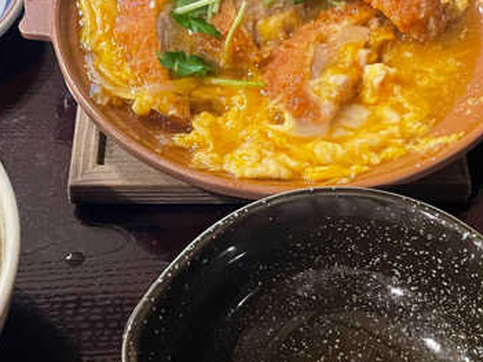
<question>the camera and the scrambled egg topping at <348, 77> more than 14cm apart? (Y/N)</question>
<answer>Y.</answer>
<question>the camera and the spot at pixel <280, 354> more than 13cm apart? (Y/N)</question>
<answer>Y.</answer>
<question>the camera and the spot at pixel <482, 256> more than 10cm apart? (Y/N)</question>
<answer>Y.</answer>
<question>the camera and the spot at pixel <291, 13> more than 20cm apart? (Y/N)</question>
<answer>Y.</answer>
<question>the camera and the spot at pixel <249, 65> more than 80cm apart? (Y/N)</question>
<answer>N.</answer>
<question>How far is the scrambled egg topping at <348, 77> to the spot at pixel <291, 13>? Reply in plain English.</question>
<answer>A string stretched from the scrambled egg topping at <348, 77> to the spot at pixel <291, 13> would measure 4cm.</answer>
